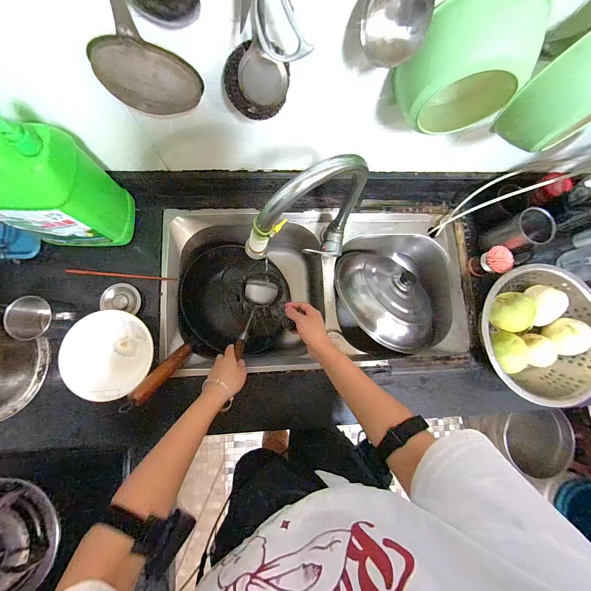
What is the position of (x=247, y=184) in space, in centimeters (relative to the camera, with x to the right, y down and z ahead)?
(-11.3, -26.1, 61.3)

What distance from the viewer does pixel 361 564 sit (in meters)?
0.226

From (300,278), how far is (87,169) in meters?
0.538

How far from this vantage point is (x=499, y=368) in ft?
1.801

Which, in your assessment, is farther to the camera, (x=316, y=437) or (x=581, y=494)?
(x=581, y=494)

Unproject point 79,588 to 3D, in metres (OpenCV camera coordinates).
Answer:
(-0.211, 0.286, 0.255)

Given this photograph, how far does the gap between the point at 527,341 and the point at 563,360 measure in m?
0.139

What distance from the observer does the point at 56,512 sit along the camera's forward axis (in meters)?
0.510

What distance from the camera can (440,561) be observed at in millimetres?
198

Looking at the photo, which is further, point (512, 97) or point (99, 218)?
point (99, 218)

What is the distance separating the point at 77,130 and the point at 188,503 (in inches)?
55.10

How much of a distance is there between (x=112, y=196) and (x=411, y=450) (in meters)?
0.700

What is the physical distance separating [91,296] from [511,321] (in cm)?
101.2

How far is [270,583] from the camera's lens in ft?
0.817

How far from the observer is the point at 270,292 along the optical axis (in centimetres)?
78.1

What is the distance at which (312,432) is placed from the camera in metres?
0.543

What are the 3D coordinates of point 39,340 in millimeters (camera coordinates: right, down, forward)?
(-537, 94, 547)

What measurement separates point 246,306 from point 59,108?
21.34 inches

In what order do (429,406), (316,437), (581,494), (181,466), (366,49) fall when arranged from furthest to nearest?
(581,494)
(429,406)
(316,437)
(181,466)
(366,49)

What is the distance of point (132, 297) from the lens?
1.900 ft

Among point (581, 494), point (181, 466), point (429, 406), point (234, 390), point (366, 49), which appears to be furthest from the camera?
point (581, 494)

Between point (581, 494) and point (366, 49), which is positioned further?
point (581, 494)

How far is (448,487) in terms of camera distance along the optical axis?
272mm
